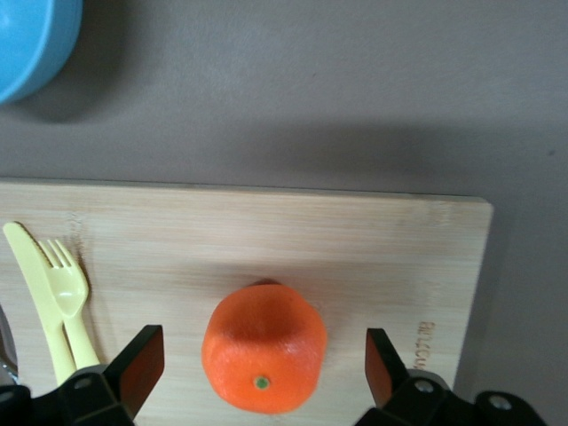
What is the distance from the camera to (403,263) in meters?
0.219

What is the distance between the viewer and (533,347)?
24.8cm

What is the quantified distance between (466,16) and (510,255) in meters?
0.151

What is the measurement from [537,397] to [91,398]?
0.308m

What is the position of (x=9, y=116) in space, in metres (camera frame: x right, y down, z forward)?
(-0.176, -0.064, 0.217)

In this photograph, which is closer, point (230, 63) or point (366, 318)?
point (230, 63)

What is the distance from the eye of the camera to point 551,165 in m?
0.210

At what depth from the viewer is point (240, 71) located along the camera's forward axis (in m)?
0.203

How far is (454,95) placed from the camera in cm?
20.1

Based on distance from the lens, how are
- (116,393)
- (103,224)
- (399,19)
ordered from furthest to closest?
1. (103,224)
2. (399,19)
3. (116,393)

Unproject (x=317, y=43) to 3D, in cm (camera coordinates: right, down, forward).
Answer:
(1.8, -9.9, 19.7)

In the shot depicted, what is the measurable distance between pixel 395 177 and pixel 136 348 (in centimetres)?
17.0

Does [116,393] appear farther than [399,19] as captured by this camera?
No

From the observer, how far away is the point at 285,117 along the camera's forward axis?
0.686ft

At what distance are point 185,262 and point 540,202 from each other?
23.3cm

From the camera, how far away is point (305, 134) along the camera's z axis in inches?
8.33

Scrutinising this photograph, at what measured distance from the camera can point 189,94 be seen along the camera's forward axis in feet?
0.682

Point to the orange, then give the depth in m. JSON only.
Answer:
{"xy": [263, 347], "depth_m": 0.180}
